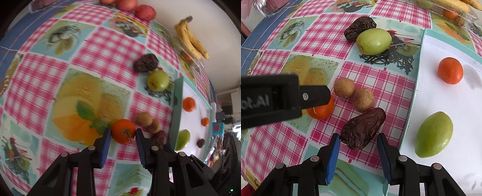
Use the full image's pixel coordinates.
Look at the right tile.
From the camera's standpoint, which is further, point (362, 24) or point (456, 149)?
point (362, 24)

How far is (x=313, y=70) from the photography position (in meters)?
0.174

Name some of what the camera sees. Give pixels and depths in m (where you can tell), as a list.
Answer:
- dark date [363,128]: 0.114 m
- white tray [475,123]
- checked tablecloth [323,36]: 0.198 m

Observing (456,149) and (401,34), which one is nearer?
(456,149)

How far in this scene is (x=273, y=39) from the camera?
0.232 metres

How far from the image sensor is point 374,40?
0.142 metres

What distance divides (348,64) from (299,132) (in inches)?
4.74

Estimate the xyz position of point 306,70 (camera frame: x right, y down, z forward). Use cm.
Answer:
(-8.8, -4.7, 17.6)

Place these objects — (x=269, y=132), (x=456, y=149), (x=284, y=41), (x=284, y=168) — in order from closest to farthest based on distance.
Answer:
(x=284, y=168), (x=456, y=149), (x=269, y=132), (x=284, y=41)

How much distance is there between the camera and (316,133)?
14.2cm

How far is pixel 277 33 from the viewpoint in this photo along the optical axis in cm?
23.9

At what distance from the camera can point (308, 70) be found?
17.6 cm

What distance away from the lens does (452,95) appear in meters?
0.135

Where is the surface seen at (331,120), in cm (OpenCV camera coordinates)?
(-3.8, 2.8, 14.6)

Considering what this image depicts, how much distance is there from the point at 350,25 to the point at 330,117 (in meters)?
0.146

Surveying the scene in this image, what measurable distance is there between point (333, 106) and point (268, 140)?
0.423ft

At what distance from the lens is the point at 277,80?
0.043 metres

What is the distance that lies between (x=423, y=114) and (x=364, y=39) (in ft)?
0.401
